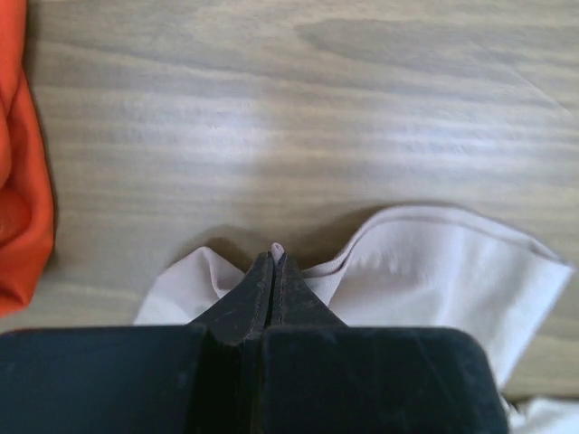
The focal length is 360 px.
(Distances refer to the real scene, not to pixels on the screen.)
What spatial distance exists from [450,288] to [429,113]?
3.11 inches

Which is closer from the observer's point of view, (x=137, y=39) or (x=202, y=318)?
(x=202, y=318)

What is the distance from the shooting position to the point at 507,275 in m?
0.16

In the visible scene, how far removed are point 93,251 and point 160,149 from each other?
0.189 ft

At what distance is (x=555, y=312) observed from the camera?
0.551ft

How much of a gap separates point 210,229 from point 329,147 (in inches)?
2.46

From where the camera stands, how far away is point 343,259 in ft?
0.52

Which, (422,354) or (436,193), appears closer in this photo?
(422,354)

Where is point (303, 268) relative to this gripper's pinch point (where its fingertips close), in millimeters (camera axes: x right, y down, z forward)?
(11, 5, 12)

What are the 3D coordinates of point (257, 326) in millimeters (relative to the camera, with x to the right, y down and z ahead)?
(-7, 22, 75)

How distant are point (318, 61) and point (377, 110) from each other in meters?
0.03

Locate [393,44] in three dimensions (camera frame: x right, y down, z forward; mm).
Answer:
(39, -69, 136)

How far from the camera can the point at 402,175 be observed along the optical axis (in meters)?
0.15

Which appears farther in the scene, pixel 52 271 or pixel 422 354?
pixel 52 271

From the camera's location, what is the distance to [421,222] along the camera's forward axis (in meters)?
0.15

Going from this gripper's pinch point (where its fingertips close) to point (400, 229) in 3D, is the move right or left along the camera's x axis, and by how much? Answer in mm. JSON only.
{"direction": "right", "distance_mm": 54}

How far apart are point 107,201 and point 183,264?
4.3 centimetres

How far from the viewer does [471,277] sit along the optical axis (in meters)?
0.16

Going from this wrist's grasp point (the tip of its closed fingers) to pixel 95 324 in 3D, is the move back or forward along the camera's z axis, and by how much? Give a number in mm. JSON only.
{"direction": "forward", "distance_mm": 20}

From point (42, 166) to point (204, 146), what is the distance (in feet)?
0.22

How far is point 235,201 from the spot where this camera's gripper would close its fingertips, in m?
0.03

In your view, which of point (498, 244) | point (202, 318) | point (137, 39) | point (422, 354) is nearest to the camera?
point (422, 354)

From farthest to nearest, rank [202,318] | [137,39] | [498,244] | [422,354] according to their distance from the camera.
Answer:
[498,244], [137,39], [202,318], [422,354]

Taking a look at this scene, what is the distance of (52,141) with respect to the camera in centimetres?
14.6

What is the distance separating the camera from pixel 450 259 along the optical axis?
15.8 cm

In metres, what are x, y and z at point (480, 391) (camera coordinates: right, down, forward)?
(0.017, 0.015, 0.031)

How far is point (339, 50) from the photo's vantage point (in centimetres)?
13.6
